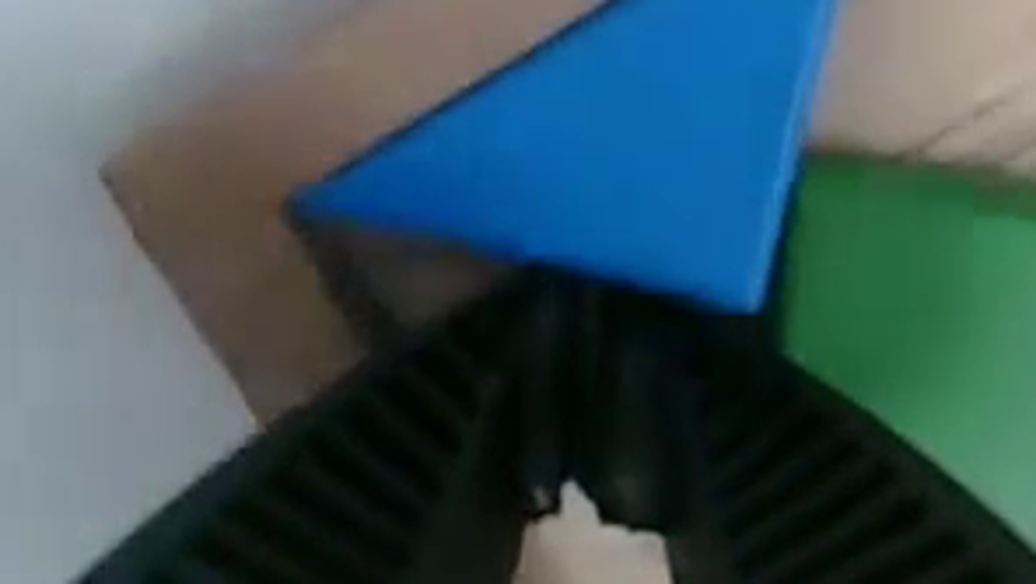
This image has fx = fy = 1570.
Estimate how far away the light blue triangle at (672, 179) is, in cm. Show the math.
Real size ≈ 2.5 cm
Edges: (575, 22), (754, 311)
Size in pixels = sqrt((754 - 575)^2 + (311 - 22)^2) = 340 px
Depth = focal length * real size / size in pixels = 1570 * 2.5 / 340 = 11.5 cm
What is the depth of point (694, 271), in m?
0.12
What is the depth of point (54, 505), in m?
0.13
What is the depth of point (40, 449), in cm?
12.5
